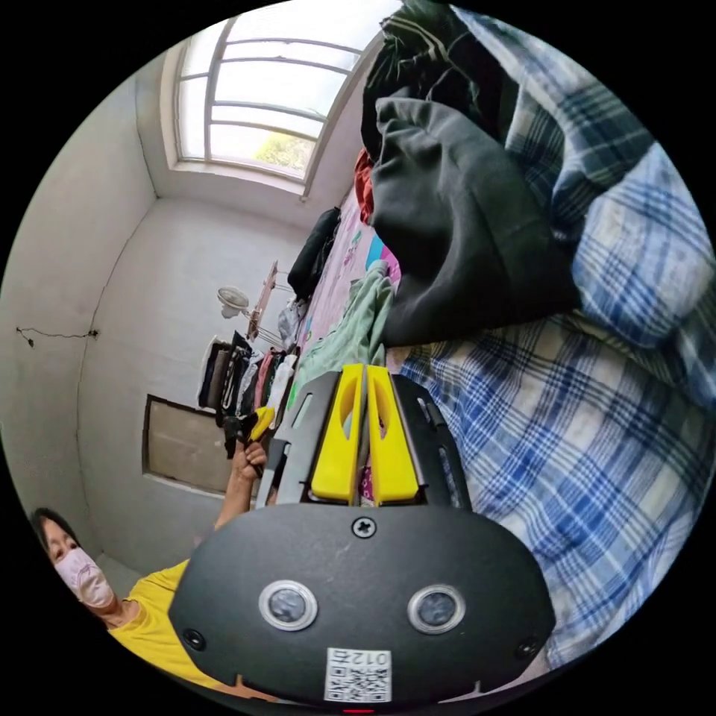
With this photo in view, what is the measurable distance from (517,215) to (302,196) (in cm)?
300.2

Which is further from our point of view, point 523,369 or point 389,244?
point 389,244

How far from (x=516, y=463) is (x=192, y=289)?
320.9 cm

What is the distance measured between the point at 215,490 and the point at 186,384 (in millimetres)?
1456

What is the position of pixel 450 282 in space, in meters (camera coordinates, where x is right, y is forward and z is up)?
(0.064, 0.129, 0.056)

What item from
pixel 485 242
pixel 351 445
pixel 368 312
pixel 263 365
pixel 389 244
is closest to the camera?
pixel 351 445

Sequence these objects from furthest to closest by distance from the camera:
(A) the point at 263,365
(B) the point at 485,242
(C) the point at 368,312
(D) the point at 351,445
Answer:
(A) the point at 263,365
(C) the point at 368,312
(B) the point at 485,242
(D) the point at 351,445

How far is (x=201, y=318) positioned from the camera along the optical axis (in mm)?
2204

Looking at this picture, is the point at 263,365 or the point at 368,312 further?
the point at 263,365

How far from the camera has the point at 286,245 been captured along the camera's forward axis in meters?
2.636

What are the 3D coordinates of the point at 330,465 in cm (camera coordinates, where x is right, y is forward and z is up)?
(-0.8, 6.7, -3.4)

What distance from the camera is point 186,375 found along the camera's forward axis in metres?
2.105

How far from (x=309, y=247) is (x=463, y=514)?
66.22 inches

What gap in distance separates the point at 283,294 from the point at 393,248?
2.411 m

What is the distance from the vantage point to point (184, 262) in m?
2.093

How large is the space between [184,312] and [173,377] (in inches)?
32.24

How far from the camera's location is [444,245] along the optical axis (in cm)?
16.4

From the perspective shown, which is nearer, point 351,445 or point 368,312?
point 351,445

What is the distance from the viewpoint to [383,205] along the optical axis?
0.210 m

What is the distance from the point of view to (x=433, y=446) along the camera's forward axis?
0.071 meters

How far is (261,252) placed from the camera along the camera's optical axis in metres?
2.504

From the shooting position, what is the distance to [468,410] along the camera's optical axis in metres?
0.120

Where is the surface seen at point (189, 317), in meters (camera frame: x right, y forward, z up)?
(-2.098, 2.140, 0.601)
